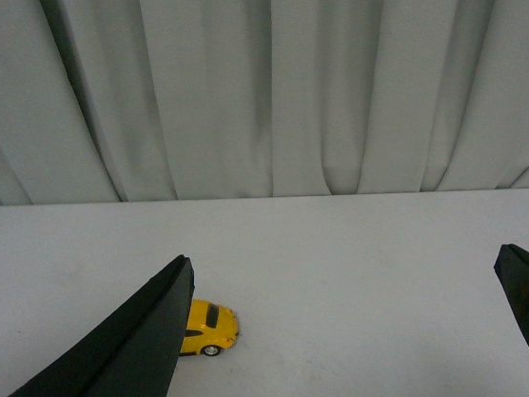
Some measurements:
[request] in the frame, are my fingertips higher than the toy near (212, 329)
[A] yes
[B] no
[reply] [A]
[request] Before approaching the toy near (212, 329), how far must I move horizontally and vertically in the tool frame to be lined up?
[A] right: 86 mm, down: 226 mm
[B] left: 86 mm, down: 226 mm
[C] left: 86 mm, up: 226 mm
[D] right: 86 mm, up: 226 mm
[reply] [B]
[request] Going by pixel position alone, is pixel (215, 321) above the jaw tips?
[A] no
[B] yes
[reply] [A]
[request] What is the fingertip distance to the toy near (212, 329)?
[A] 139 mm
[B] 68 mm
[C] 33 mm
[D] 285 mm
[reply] [D]
